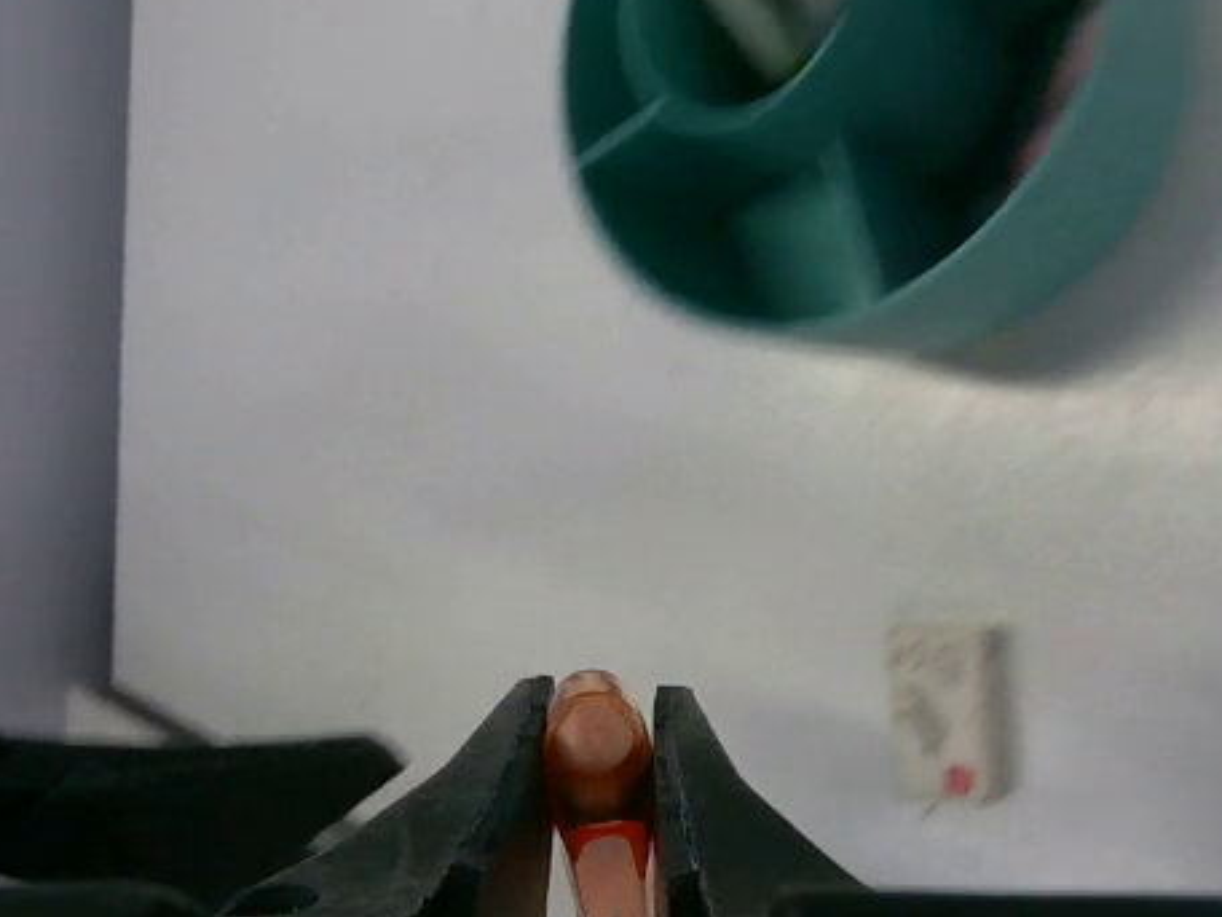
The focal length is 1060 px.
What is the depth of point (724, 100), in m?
0.260
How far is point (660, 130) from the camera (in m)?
0.276
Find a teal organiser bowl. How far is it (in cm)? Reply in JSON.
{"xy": [732, 207], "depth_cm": 32.7}
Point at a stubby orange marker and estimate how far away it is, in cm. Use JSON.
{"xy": [596, 744], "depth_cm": 12.1}
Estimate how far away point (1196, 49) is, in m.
0.275
